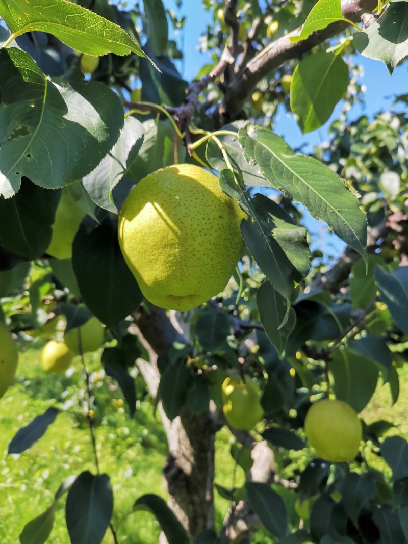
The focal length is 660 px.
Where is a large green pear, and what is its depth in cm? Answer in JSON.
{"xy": [180, 236], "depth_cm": 46.6}
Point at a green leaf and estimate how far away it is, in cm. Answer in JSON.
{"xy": [308, 185], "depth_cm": 45.0}
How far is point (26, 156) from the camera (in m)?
0.409
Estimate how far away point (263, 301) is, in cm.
47.2
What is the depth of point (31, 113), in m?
0.425
